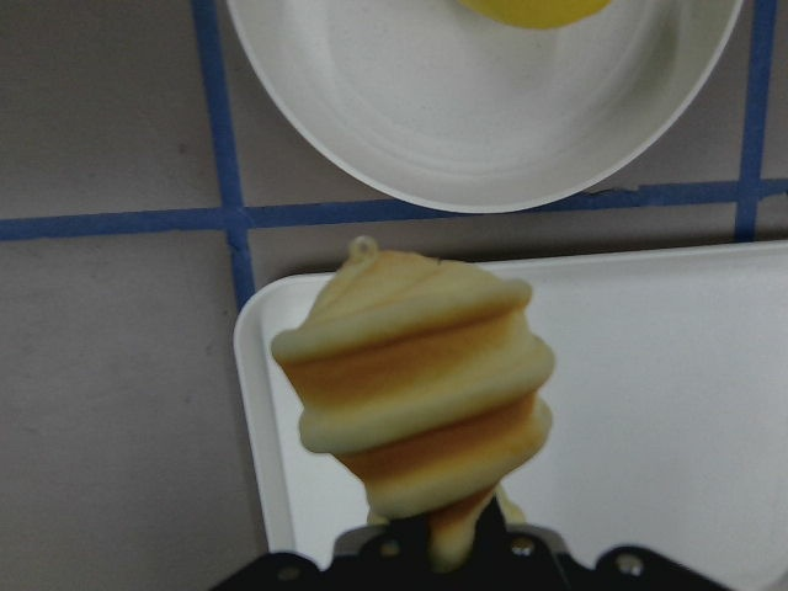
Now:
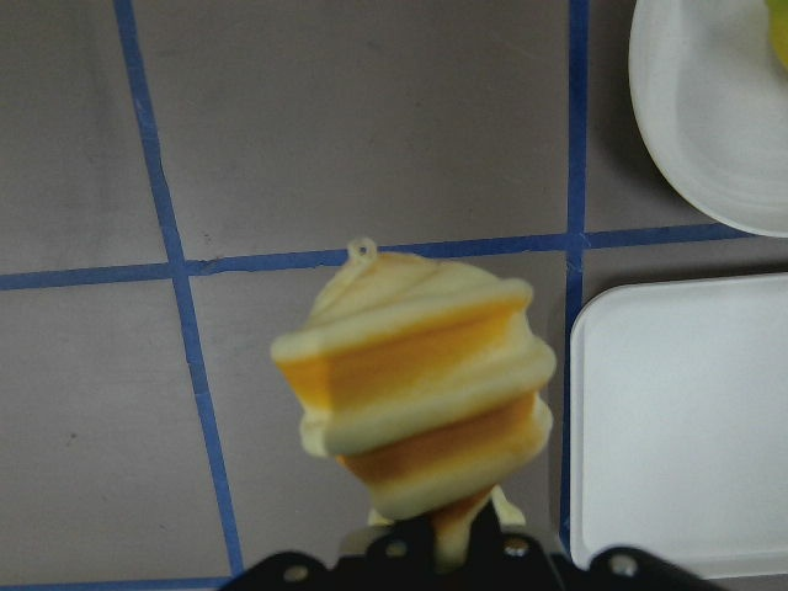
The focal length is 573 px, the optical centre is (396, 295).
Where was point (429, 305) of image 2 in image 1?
moved
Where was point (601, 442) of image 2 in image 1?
[303, 465]
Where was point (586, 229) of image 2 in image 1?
[246, 204]
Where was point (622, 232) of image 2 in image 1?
[289, 207]
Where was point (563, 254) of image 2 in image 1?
[222, 233]
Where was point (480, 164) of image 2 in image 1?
[101, 119]
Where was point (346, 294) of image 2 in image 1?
moved
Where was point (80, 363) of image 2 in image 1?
out of view
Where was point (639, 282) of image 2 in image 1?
[320, 270]
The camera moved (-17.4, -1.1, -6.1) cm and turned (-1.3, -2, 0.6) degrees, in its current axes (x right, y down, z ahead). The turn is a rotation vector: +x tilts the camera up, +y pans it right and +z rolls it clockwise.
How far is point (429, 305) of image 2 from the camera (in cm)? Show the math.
Same point in image 1: it moved, so can't triangulate
Depth ≈ 11.3 cm
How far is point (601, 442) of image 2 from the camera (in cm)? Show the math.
Same point in image 1: (303, 465)
Lens distortion: small
Corrected for the turn = (303, 465) rotated by (1.3, 2, -0.6) degrees = (326, 451)
Parallax in x = 326 − 601 = -275 px
Pixels from centre = 326 − 396 = -70 px
Depth = (focal length × move right − pixels from centre × move ahead) / parallax = (573 × (-17.4) − (-70) × (-6.1)) / (-275) = (-9970.2 − 427) / (-275) = -10397.2 / (-275) = 37.8 cm
